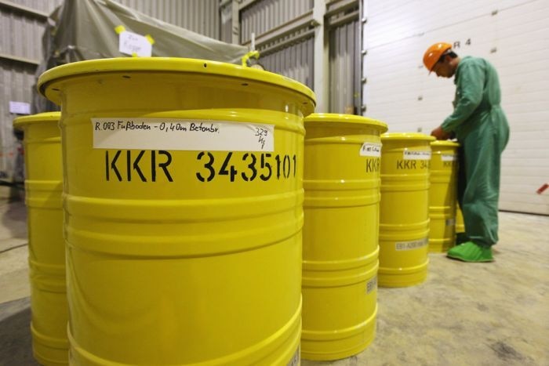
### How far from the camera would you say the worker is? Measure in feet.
8.3 feet

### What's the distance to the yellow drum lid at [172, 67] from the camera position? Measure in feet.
2.8 feet

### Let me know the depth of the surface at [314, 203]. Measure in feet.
4.5 feet

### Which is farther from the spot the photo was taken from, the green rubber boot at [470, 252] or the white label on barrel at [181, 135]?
the green rubber boot

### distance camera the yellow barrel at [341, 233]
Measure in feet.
4.6 feet

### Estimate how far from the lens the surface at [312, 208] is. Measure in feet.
4.6 feet

